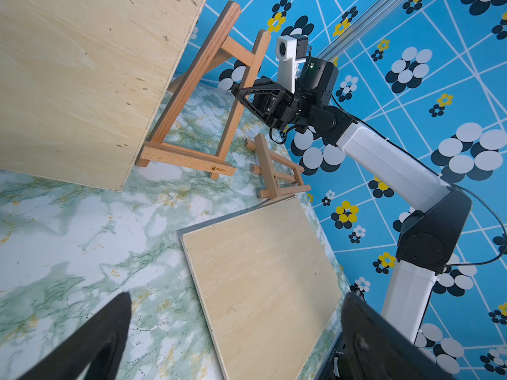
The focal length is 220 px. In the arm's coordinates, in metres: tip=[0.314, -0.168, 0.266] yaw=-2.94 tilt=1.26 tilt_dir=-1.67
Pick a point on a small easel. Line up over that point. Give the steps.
Small easel: pixel (220, 47)
Where the gripper would land: (83, 343)
Offset right in the image ≈ 0.005 m
Offset up in the image ≈ 0.321 m
Image right, in the arm's axes = (cos(yaw), sin(yaw)) = (cos(-2.94), sin(-2.94)) = (-0.980, -0.200)
Image up, in the arm's axes = (-sin(yaw), cos(yaw)) = (0.200, -0.980)
Move = offset right × image right + offset up × image up = 0.005 × (-0.980, -0.200) + 0.321 × (0.200, -0.980) = (0.059, -0.316) m
Goal = tip + move = (0.314, -0.168) + (0.059, -0.316) = (0.373, -0.484) m
Length of the move = √(0.059² + (-0.316)²) = 0.321 m
Lined up before the move (within 0.02 m)? 0.321 ≥ 0.02, so no
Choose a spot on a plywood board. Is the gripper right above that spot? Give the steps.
Plywood board: pixel (263, 273)
Where the gripper would land: (83, 343)
Offset right in the image ≈ 0.311 m
Offset up in the image ≈ 0.132 m
Image right, in the arm's axes = (cos(yaw), sin(yaw)) = (cos(-2.94), sin(-2.94)) = (-0.980, -0.200)
Image up, in the arm's axes = (-sin(yaw), cos(yaw)) = (0.200, -0.980)
Move = offset right × image right + offset up × image up = 0.311 × (-0.980, -0.200) + 0.132 × (0.200, -0.980) = (-0.278, -0.192) m
Goal = tip + move = (0.314, -0.168) + (-0.278, -0.192) = (0.036, -0.360) m
Length of the move = √((-0.278)² + (-0.192)²) = 0.338 m
Lined up (within 0.02 m)? 0.338 ≥ 0.02, so no
